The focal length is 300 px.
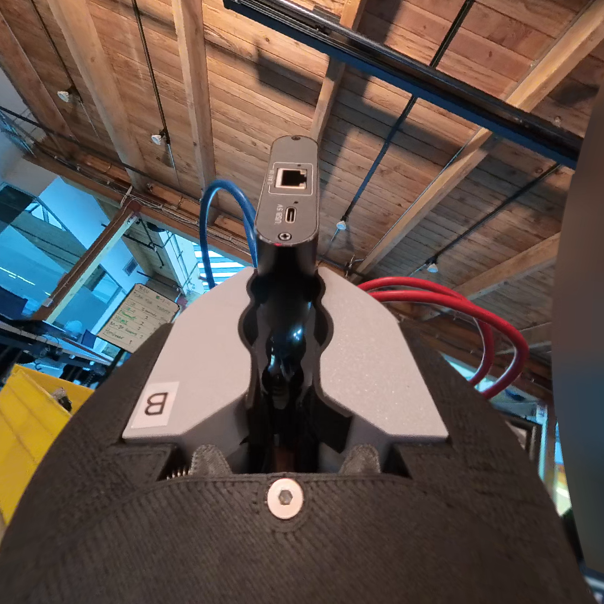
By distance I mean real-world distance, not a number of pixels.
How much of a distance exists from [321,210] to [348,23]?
2.075 m

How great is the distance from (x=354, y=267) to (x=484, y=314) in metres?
4.536

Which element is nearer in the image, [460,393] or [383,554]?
[383,554]

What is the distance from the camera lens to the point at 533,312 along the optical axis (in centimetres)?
397.9

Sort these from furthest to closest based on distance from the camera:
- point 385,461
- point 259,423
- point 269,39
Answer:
point 269,39 → point 259,423 → point 385,461

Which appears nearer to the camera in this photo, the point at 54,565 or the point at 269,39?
the point at 54,565

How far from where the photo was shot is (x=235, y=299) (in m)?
0.103

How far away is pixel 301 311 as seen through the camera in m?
0.128

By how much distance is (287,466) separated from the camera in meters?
0.155

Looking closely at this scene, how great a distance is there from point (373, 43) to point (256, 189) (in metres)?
2.448

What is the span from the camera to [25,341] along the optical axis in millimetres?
2265

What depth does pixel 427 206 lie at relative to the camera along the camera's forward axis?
2.832m

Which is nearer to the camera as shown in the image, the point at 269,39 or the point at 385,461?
the point at 385,461

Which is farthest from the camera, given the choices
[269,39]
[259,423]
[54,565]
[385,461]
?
[269,39]

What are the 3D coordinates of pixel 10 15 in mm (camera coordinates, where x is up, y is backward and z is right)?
(3073, -2945, -3117)

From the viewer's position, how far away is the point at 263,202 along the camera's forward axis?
0.354 feet

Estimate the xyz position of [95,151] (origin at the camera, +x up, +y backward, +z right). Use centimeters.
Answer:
(208.6, -392.6, -285.7)

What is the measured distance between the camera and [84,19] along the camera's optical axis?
8.569ft

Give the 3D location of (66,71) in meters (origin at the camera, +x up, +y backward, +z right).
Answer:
(2.750, -3.336, -2.808)

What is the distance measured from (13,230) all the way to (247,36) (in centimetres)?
450.4

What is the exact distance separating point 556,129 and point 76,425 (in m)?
2.579

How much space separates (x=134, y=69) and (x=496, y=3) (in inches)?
128.28

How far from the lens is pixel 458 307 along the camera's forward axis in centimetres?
14.2
